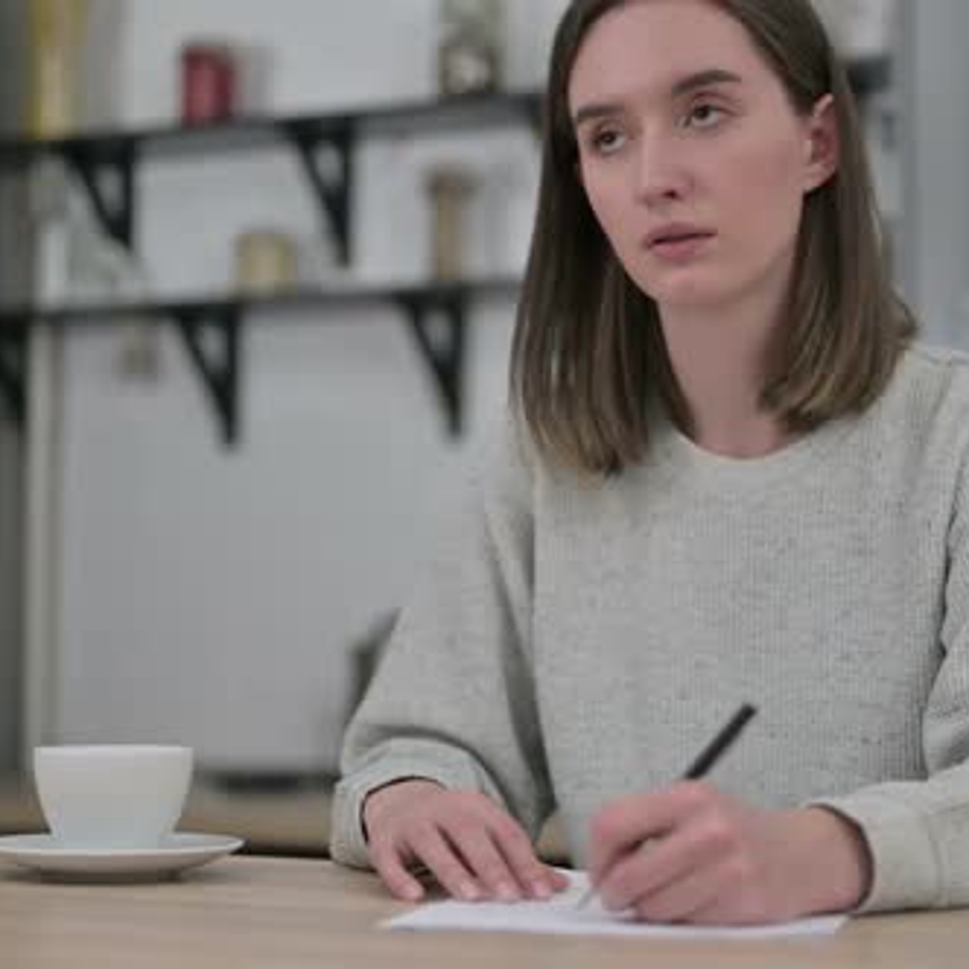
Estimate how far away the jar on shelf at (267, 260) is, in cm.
337.5
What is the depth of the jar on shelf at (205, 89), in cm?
341.0
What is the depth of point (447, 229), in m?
3.271
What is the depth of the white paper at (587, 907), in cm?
108.5
